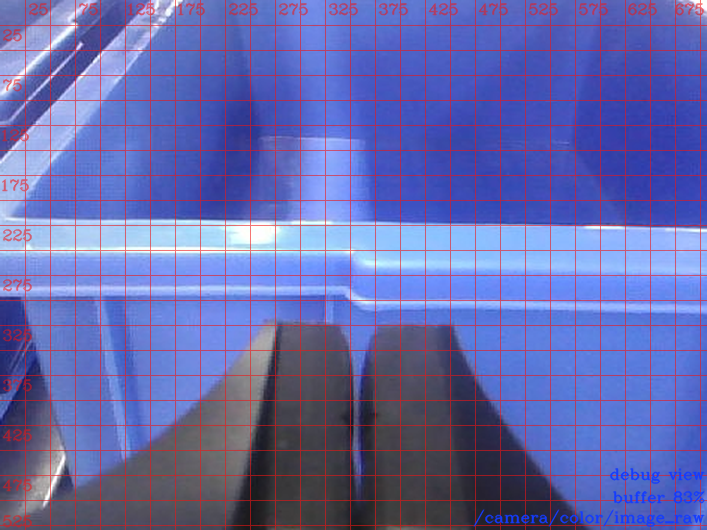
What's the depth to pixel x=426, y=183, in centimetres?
60.5 centimetres.

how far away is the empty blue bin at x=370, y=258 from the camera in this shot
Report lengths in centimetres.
21.1 centimetres.

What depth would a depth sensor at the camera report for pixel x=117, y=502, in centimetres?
6.9 centimetres.

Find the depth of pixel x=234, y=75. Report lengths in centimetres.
60.6 centimetres.

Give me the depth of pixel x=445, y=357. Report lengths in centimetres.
10.3 centimetres.

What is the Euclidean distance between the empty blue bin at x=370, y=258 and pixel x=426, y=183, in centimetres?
40.3 centimetres.

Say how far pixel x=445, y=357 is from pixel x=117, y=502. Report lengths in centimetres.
4.9 centimetres.

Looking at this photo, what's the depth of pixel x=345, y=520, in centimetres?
8.0 centimetres.

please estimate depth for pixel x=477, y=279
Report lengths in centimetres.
21.3 centimetres.

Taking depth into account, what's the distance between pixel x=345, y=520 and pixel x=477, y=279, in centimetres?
14.0 centimetres.

